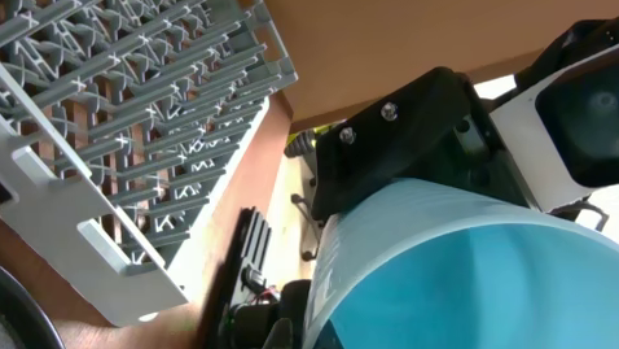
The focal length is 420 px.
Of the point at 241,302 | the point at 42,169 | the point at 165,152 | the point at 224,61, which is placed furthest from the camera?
the point at 224,61

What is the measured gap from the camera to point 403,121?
0.529 feet

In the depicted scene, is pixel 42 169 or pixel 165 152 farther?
pixel 165 152

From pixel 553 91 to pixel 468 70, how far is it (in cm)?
73.1

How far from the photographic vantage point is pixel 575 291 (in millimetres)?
115

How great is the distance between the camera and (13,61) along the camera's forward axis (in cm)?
36.1

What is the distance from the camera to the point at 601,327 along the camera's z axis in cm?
10.9

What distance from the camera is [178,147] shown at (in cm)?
50.8

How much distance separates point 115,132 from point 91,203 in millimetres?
134

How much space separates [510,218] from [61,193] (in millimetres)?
320

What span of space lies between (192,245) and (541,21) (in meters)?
0.705

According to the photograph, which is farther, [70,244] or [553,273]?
[70,244]

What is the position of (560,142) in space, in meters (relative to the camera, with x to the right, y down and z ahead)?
(0.098, -0.012, 0.164)

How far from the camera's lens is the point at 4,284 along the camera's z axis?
1.010 ft

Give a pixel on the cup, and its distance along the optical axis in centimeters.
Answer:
(500,308), 13.6 centimeters

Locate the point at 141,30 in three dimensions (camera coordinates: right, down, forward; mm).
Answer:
(-174, -149, 440)

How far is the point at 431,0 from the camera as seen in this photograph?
2.481 ft

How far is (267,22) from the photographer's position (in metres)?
0.693
